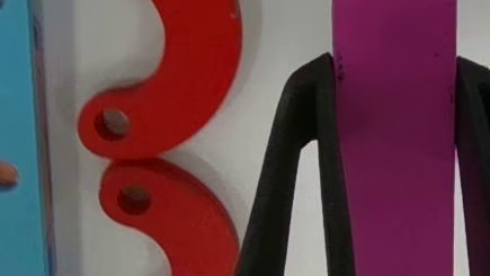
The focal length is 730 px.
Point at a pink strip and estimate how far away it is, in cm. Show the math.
Location: (379, 18)
Endpoints: (338, 75), (454, 75)
Apparent size = 454 - 338 = 116 px
True size ≈ 2.0 cm
Distance = focal length * true size / apparent size = 730 * 2.0 / 116 = 12.6 cm
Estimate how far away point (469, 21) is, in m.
0.203
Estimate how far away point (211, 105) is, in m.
0.199
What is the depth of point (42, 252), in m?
0.206
